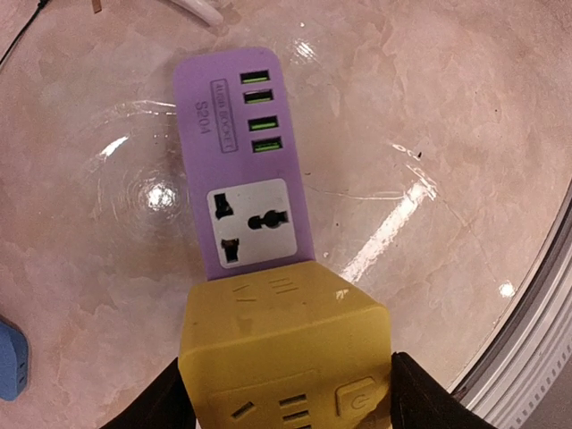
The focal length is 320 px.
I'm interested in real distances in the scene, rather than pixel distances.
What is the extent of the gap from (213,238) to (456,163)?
0.521ft

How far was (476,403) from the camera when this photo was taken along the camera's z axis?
8.17 inches

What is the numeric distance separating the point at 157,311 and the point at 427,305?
166 mm

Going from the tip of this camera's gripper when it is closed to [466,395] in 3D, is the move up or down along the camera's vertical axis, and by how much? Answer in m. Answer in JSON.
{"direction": "down", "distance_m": 0.107}

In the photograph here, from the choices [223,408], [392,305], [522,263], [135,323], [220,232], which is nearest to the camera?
[223,408]

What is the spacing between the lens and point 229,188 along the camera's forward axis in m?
0.13

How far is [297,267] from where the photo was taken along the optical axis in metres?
0.13

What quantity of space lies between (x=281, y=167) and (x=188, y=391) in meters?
0.09

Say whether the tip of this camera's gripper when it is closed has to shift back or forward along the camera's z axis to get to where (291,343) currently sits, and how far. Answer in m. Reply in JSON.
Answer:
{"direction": "back", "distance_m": 0.018}

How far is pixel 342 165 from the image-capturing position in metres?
0.17

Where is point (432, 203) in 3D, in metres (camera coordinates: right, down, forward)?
(0.091, -0.007, 0.184)

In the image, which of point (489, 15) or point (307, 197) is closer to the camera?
point (307, 197)

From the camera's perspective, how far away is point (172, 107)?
15.2cm

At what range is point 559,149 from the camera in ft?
0.69

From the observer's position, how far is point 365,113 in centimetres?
17.2

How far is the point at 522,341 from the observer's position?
21.3 centimetres

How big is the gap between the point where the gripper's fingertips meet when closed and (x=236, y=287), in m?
0.04

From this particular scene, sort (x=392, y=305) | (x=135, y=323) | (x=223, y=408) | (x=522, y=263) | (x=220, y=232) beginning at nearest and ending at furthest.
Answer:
(x=223, y=408) < (x=220, y=232) < (x=135, y=323) < (x=392, y=305) < (x=522, y=263)

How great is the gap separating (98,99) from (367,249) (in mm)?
174

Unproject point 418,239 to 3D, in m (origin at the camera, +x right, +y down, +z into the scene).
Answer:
(0.081, 0.015, 0.183)

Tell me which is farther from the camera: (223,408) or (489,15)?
(489,15)

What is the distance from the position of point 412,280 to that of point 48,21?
28.4cm

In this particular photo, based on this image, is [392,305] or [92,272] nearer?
[92,272]

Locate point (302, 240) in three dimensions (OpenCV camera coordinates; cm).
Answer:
(0.7, 1.1, 13.7)

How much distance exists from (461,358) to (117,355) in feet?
0.78

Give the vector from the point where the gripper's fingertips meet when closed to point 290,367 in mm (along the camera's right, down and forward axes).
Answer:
(0, -11, -18)

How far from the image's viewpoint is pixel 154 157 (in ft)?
0.50
